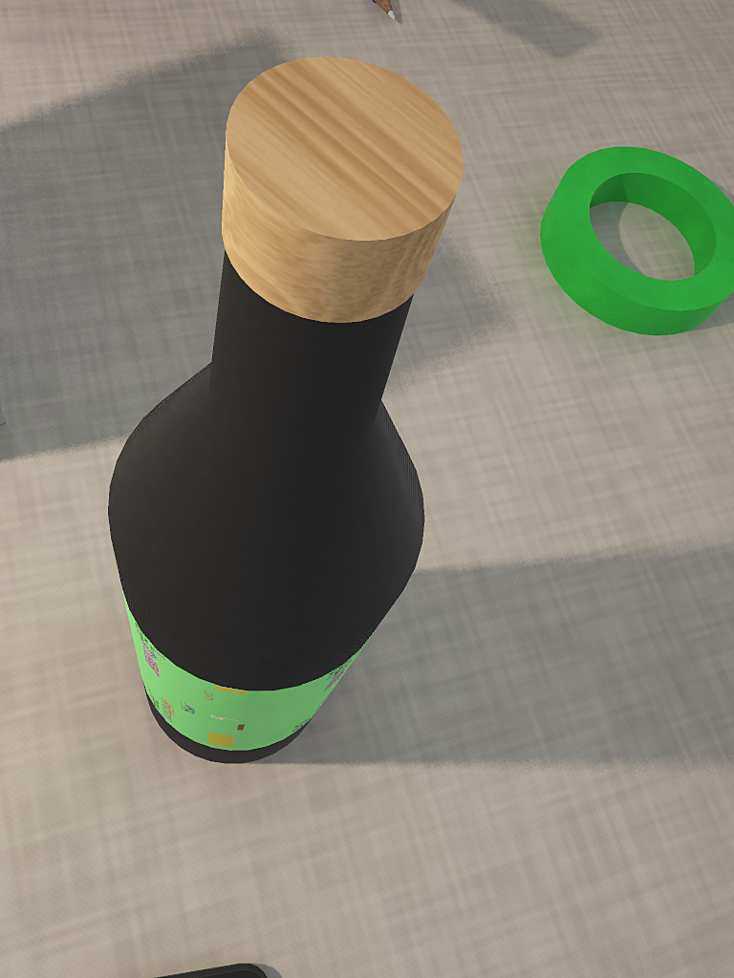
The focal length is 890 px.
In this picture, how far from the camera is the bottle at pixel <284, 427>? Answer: 147 mm
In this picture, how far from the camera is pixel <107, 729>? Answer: 362 mm
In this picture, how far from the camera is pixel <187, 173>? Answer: 486 mm
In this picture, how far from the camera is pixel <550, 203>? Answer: 508 mm
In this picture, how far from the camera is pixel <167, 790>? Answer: 357 mm
